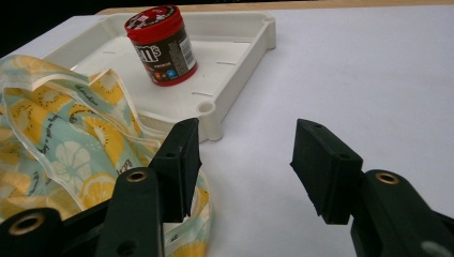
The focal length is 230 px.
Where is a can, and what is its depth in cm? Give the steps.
Location: (155, 29)
Endpoints: (138, 54), (189, 37)
Size in the image = √((189 - 138)² + (54 - 37)²) = 54 px
Actual size ≈ 6.1 cm
Depth = focal length × actual size / size in the image = 230 × 6.1 / 54 = 26.0 cm
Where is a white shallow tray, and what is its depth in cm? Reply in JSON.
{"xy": [232, 35], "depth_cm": 34.2}
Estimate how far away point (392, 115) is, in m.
0.199
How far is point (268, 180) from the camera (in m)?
0.181
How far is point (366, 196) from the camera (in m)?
0.066
